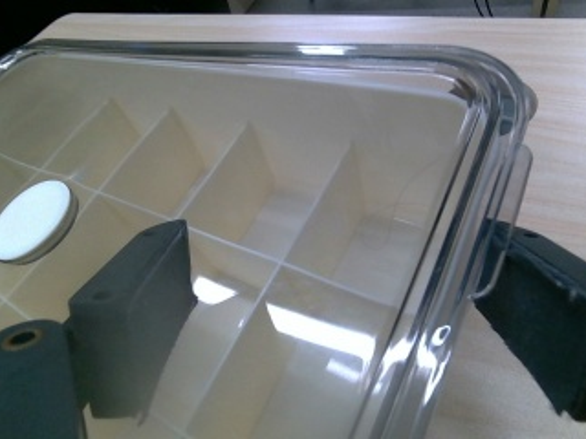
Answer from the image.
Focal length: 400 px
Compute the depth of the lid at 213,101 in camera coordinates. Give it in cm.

19.9 cm

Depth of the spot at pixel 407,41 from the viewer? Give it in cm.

27.9 cm

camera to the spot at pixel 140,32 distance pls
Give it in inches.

16.1 in

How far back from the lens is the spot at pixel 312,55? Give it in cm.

16.5 cm

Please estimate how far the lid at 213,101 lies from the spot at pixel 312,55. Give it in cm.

5.9 cm

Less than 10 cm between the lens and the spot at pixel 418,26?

no

